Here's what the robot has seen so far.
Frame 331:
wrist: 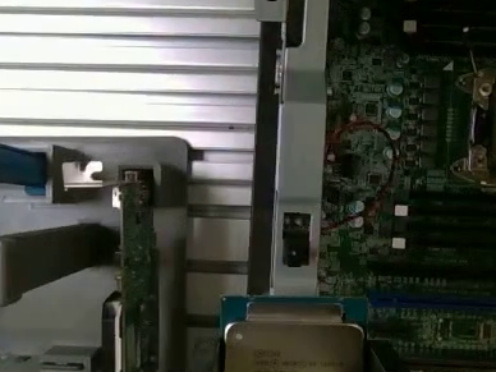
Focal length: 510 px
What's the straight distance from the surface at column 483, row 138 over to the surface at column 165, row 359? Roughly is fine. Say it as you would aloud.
Twenty-six centimetres.
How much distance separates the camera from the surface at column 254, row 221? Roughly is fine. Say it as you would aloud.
Thirty-four centimetres.
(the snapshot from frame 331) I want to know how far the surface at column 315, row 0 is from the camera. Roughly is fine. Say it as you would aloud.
Twenty centimetres.
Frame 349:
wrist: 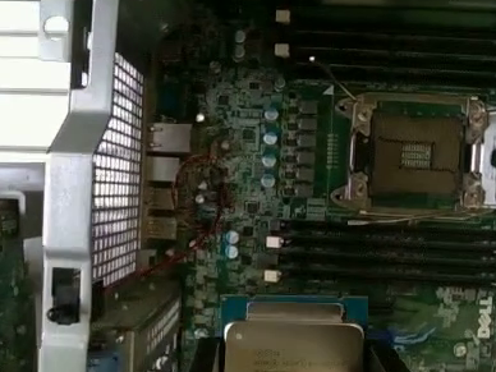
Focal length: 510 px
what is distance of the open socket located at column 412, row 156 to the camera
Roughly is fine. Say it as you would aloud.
Thirty-two centimetres.
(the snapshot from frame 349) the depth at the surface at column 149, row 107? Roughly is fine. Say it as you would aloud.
Thirty centimetres.
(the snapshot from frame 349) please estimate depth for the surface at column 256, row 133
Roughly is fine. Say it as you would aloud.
Thirty-three centimetres.
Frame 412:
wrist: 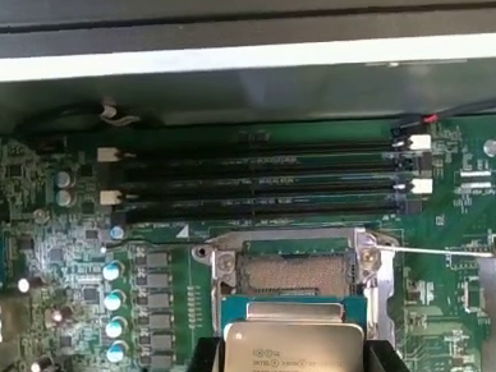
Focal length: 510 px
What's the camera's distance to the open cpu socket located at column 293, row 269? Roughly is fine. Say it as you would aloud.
Twenty-five centimetres.
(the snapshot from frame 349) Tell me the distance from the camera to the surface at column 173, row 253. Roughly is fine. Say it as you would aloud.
Thirty-two centimetres.
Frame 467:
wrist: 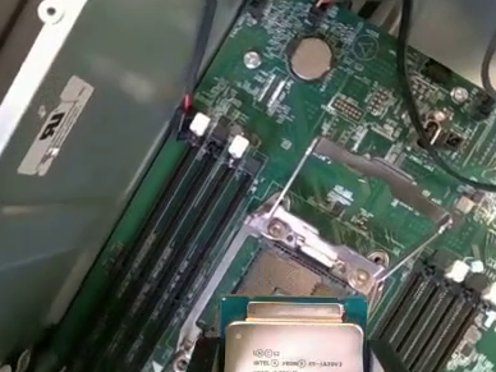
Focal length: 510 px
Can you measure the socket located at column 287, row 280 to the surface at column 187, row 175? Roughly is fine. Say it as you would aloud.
Seven centimetres.
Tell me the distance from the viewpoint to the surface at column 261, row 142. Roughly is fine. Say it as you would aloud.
Twenty-five centimetres.
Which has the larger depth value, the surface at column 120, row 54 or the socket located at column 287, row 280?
The socket located at column 287, row 280.
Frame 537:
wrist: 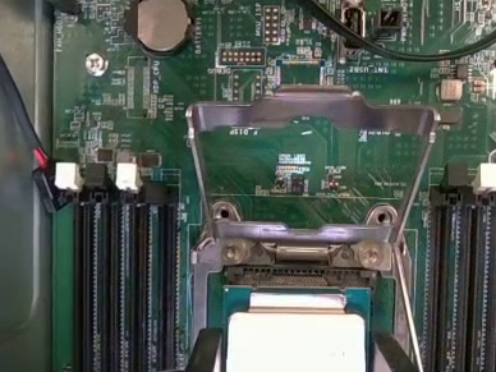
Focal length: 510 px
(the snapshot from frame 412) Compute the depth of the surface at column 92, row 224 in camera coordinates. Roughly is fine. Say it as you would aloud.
Twenty-six centimetres.
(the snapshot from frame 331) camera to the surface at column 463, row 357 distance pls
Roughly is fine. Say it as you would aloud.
Thirty-three centimetres.
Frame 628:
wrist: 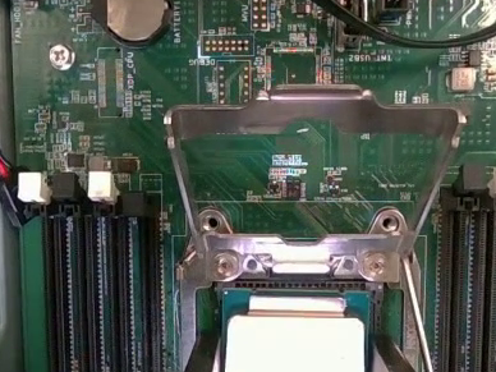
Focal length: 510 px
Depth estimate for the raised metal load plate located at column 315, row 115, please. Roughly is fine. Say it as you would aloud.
Ten centimetres.
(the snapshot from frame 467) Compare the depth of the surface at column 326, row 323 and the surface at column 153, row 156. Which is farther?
The surface at column 153, row 156.
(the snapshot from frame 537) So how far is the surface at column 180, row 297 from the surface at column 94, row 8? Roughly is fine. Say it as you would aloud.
Eleven centimetres.
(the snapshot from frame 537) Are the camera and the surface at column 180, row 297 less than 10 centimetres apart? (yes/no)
No.
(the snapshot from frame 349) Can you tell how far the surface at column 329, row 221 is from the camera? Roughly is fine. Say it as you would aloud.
Thirty-two centimetres.
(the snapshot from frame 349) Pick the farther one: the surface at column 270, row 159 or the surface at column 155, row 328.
The surface at column 270, row 159.
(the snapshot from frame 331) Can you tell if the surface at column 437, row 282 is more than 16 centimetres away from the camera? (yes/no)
Yes.
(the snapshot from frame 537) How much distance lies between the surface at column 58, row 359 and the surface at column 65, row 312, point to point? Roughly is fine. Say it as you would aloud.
Two centimetres.
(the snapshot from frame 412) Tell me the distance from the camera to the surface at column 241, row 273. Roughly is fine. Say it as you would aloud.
Twenty-five centimetres.
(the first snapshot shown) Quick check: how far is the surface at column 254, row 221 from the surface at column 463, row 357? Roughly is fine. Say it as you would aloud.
Seventeen centimetres.
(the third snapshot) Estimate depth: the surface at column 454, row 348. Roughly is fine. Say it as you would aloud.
Twenty-five centimetres.
